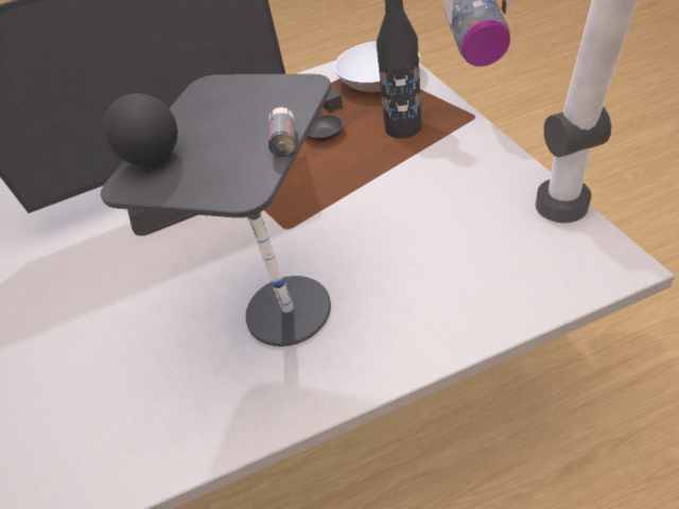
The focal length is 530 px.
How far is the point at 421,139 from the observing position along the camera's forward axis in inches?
41.40

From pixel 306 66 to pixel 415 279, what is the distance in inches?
85.62

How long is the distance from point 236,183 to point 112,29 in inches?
19.13

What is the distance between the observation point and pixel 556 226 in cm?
83.6

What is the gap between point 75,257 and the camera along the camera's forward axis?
3.165ft

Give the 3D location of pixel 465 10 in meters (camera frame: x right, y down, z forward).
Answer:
(0.220, -0.428, 0.924)

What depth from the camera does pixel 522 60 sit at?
242.1cm

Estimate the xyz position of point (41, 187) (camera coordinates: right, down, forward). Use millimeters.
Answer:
(-519, -117, 921)

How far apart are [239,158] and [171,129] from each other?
71mm

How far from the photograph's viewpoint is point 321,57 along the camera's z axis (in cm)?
275.1

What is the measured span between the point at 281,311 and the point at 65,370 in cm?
33.4

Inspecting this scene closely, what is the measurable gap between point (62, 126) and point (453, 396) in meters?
1.050

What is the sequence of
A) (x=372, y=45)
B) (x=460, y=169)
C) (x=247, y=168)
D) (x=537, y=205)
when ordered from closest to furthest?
(x=247, y=168)
(x=537, y=205)
(x=460, y=169)
(x=372, y=45)

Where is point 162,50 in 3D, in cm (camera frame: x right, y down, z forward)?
(-28.8, -33.3, 86.1)

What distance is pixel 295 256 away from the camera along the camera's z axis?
2.886 ft

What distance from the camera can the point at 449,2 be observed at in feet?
2.969

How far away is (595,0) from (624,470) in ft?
3.285

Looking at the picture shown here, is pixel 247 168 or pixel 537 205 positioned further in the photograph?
pixel 537 205

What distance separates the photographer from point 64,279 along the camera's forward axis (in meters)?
0.928

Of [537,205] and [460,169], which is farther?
[460,169]

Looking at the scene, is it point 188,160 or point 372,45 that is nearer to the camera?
point 188,160

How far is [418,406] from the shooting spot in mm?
1336

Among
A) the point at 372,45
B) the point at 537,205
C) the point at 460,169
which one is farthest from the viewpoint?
the point at 372,45
